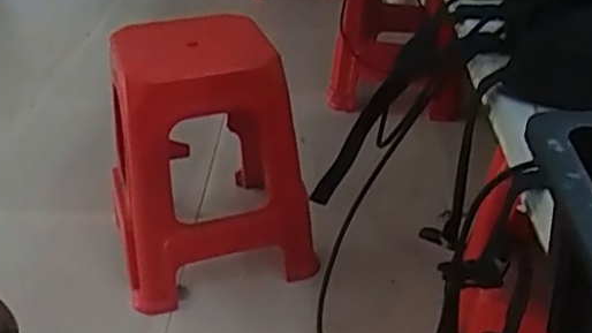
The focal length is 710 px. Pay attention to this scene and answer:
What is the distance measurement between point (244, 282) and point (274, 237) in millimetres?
180

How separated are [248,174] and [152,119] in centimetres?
44.4

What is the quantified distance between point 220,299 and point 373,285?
311 millimetres

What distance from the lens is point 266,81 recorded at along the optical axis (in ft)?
4.258

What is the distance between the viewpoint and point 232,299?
138.6 cm

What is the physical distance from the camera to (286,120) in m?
1.330

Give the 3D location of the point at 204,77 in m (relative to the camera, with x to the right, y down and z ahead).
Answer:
(-0.159, -0.154, 1.245)

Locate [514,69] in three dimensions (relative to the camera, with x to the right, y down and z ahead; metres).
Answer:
(0.208, -0.092, 0.672)

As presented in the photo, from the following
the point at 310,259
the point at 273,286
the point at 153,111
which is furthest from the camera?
the point at 310,259

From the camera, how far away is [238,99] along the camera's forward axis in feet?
4.229

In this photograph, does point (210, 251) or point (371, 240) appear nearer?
point (210, 251)

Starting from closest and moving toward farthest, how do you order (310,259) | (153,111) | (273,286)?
(153,111), (273,286), (310,259)

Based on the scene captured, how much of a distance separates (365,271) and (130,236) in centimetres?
48.2

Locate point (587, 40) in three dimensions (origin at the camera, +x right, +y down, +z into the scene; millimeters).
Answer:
(233, -100, 562)

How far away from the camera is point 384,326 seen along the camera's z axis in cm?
137.2

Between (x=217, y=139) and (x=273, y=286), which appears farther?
(x=217, y=139)

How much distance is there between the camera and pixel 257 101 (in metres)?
1.298

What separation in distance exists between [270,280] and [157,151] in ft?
1.123

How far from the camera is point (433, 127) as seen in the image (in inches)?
80.26

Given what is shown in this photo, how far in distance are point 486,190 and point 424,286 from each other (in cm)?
88.7

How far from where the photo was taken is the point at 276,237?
5.119ft

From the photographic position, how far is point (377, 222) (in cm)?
161.1

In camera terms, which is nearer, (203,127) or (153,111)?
(153,111)
